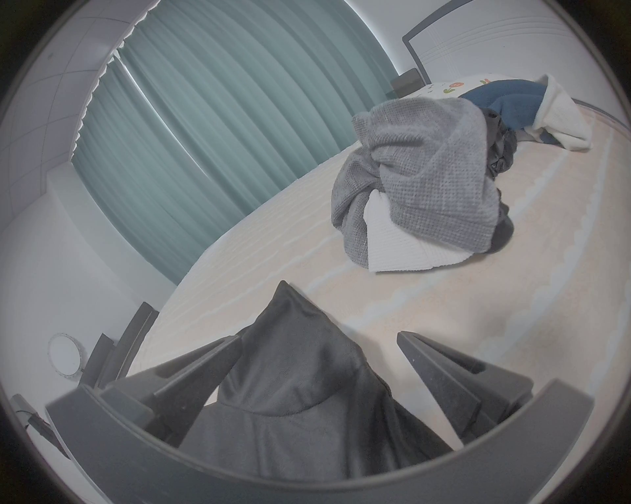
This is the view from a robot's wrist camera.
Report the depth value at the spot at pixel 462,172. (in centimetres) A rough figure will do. Close to 9 centimetres.
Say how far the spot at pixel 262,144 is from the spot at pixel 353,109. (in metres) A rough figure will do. Around 0.74 metres, point to point.
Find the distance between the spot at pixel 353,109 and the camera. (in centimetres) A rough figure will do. Estimated at 102 centimetres.
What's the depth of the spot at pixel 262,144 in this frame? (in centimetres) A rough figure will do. Estimated at 115 centimetres.
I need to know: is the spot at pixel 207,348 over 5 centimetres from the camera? yes
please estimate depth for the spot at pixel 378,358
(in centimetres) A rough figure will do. I'd estimate 11 centimetres.
